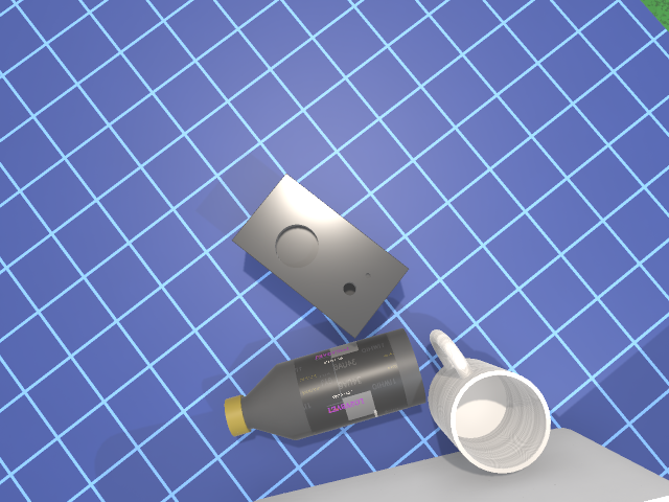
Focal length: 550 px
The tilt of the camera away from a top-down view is 6 deg.
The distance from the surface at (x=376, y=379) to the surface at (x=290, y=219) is 13.7 cm.
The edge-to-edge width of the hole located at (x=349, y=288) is 1.0 cm.
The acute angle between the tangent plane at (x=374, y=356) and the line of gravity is 54 deg.
